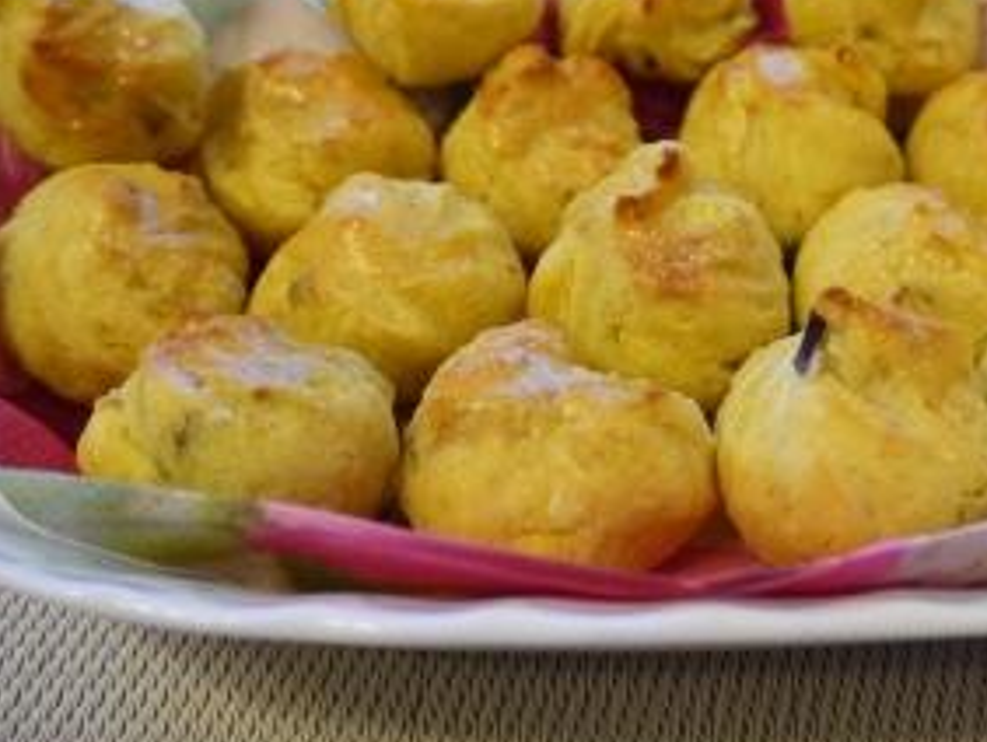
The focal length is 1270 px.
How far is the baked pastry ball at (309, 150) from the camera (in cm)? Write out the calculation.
Edges: (207, 184), (406, 94)
True size ≈ 4.3 cm
Size in the image = sqrt((406 - 207)^2 + (184 - 94)^2) = 218 px
Distance = focal length * true size / size in the image = 1270 * 4.3 / 218 = 25.1 cm
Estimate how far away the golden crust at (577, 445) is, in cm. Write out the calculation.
Edges: (401, 452), (713, 452)
True size ≈ 4.7 cm
Size in the image = 713 - 401 = 312 px
Distance = focal length * true size / size in the image = 1270 * 4.7 / 312 = 19.1 cm
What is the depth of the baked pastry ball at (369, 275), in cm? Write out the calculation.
Edges: (320, 204), (517, 317)
True size ≈ 3.9 cm
Size in the image = sqrt((517 - 320)^2 + (317 - 204)^2) = 227 px
Distance = focal length * true size / size in the image = 1270 * 3.9 / 227 = 21.8 cm
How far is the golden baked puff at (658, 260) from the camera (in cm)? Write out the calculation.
Edges: (574, 200), (748, 356)
True size ≈ 4.0 cm
Size in the image = sqrt((748 - 574)^2 + (356 - 200)^2) = 234 px
Distance = focal length * true size / size in the image = 1270 * 4.0 / 234 = 21.7 cm
